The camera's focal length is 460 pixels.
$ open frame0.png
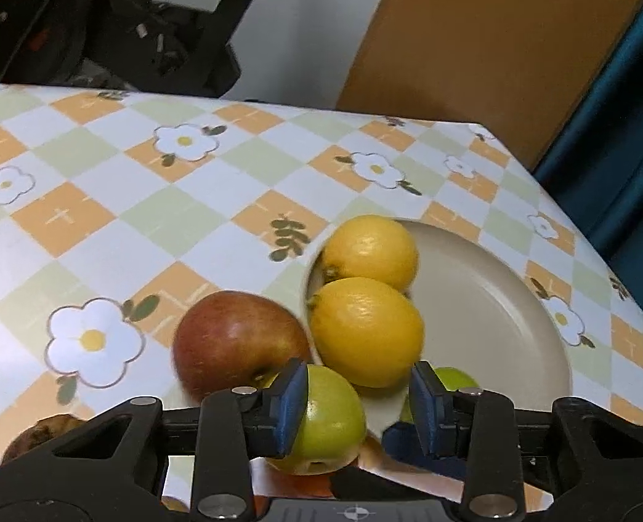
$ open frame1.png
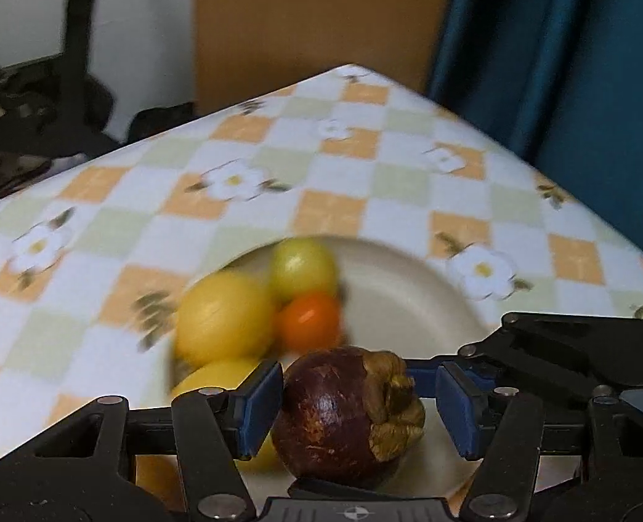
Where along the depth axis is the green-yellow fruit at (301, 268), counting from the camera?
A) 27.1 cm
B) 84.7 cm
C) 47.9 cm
A)
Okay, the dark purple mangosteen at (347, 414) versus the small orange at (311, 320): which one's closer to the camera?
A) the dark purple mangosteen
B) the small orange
A)
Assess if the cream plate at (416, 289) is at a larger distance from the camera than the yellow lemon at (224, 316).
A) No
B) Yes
B)
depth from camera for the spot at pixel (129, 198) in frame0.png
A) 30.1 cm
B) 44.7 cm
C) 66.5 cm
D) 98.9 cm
A)
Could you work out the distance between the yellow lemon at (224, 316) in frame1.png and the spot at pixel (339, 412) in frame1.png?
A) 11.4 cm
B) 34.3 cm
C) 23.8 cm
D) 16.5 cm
A)
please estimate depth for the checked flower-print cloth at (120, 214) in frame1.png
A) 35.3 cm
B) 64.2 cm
A)
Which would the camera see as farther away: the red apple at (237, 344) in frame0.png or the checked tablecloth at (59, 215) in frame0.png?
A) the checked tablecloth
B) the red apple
A)
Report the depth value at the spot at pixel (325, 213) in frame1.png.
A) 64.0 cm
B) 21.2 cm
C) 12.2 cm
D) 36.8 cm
D)
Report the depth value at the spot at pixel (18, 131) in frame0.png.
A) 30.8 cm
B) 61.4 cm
A)
